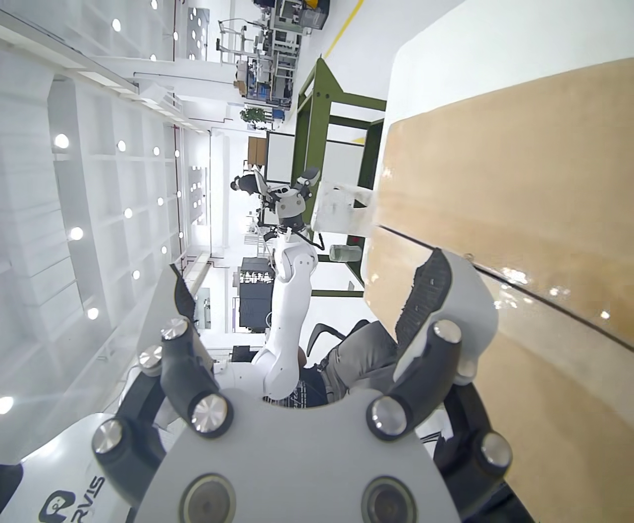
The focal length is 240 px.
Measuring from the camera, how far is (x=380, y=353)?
76.1cm

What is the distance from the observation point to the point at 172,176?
6087 millimetres

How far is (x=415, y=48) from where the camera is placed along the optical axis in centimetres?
45.0

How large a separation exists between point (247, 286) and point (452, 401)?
5.88 meters

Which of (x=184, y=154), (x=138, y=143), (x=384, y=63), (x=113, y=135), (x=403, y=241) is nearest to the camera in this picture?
(x=403, y=241)

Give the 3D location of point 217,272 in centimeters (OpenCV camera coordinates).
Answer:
(-235.7, 57.2, 618.8)

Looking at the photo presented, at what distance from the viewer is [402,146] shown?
248 millimetres

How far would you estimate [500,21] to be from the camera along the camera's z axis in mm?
280

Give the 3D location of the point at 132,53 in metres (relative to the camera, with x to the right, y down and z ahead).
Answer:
(-3.399, -3.841, 4.247)

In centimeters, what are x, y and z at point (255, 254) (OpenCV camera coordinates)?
(-137.6, 9.2, 621.7)

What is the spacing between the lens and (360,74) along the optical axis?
195.7cm

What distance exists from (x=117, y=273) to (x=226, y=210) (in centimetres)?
270.7

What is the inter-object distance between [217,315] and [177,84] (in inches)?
207.68

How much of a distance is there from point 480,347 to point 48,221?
5.51 metres

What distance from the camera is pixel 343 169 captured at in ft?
5.71

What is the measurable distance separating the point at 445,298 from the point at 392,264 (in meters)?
0.20

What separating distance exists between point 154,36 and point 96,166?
10.043ft

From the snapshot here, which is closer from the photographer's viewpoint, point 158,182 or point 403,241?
point 403,241

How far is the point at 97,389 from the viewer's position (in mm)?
3891

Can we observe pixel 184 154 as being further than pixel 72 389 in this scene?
Yes

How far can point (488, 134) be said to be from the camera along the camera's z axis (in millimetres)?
151

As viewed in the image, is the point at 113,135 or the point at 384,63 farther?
the point at 113,135

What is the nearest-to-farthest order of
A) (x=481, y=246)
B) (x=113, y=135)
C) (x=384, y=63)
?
(x=481, y=246) < (x=384, y=63) < (x=113, y=135)
